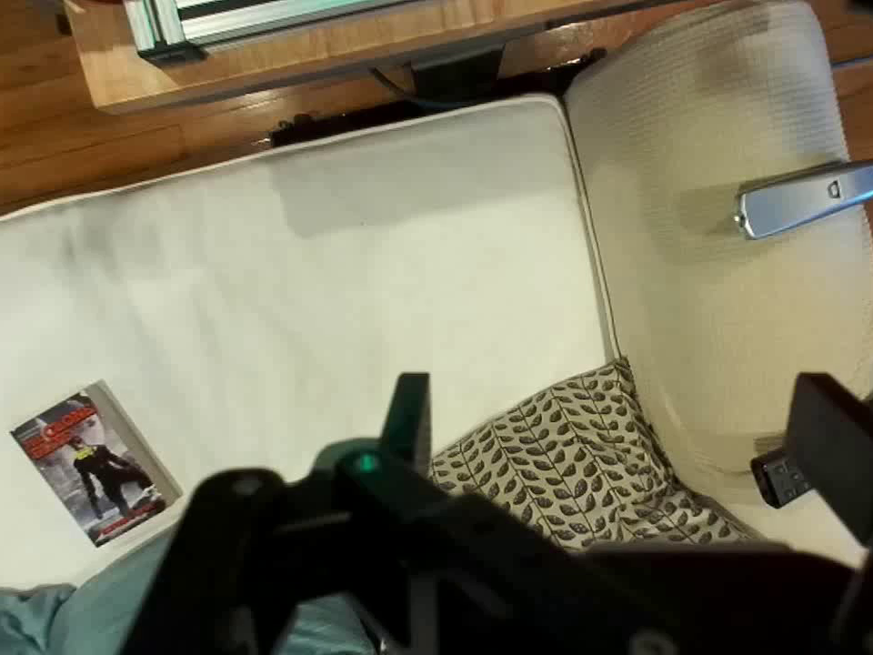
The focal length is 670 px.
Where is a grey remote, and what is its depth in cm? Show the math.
Position in the image: (812, 199)
Endpoints: (804, 169), (819, 219)
Apparent size = sqrt((819 - 804)**2 + (219 - 169)**2) = 52 px
Real size ~ 4.9 cm
Distance = focal length * real size / apparent size = 670 * 4.9 / 52 = 63.1 cm
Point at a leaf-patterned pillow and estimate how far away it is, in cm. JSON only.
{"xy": [566, 455], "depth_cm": 76.0}
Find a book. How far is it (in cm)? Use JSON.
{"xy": [96, 465], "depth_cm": 80.0}
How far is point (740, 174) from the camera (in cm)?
64.0
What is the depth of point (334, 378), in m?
0.818
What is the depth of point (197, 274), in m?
0.783
